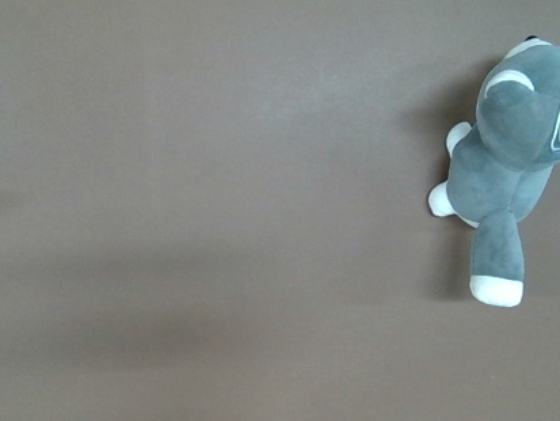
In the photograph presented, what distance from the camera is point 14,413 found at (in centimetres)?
65.2

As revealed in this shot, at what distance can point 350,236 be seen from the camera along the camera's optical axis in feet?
2.13

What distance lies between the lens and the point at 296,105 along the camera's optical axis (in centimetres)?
63.2

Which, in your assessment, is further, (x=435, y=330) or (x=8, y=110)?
(x=435, y=330)

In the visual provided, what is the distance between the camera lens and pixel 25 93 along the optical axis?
2.017 feet

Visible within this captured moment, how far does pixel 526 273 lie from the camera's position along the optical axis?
0.67m

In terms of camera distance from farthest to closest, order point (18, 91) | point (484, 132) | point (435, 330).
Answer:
point (435, 330) → point (18, 91) → point (484, 132)

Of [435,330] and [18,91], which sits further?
[435,330]

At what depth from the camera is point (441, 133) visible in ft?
2.11

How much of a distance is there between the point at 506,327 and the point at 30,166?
625 mm

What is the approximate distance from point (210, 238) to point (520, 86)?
36.5cm

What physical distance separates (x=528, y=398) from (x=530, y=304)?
0.13m

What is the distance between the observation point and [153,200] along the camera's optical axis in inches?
24.98

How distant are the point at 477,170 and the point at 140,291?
0.42 metres

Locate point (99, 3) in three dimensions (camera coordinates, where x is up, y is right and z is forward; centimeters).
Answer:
(23.7, -20.8, 61.0)

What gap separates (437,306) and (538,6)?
0.37 metres

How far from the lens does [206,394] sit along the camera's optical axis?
2.171ft

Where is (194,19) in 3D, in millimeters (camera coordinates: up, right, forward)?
(218, -99, 617)

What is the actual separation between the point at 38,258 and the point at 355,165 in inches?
16.05

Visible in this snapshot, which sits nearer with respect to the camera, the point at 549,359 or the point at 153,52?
the point at 153,52

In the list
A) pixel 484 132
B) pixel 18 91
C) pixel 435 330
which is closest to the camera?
pixel 484 132

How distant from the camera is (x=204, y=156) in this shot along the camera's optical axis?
2.075 feet

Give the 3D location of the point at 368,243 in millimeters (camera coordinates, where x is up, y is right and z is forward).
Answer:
(-42, 107, 652)
